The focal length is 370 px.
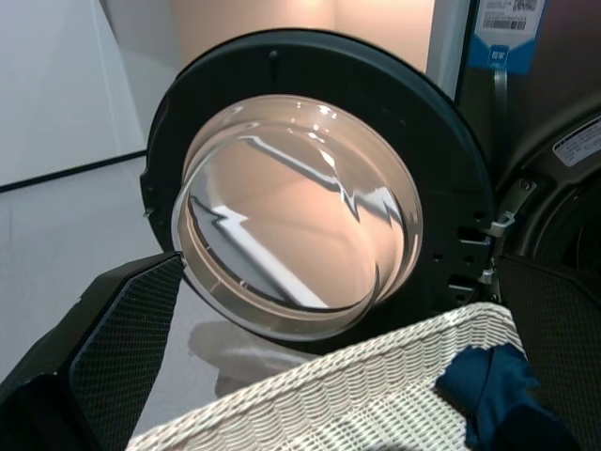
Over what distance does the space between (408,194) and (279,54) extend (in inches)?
7.19

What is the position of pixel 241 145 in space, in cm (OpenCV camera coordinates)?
(-5.8, -8.5, 37.1)

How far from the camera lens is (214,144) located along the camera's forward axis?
0.383 m

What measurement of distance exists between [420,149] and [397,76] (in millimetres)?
70

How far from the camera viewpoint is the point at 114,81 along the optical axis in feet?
5.090

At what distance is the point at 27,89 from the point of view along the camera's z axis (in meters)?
1.418

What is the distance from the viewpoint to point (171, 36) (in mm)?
952

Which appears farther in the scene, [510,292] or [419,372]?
[419,372]

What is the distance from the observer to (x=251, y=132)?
1.196 feet

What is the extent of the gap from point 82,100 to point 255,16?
99.1cm

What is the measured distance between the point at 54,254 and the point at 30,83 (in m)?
0.745

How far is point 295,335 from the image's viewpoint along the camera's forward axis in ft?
1.474

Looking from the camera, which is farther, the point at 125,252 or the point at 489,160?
the point at 125,252

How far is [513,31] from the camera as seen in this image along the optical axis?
314 mm

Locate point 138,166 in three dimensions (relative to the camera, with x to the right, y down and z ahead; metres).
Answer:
(-0.741, -0.289, 1.685)

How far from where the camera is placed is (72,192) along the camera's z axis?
150.3 cm

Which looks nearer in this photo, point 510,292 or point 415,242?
point 510,292
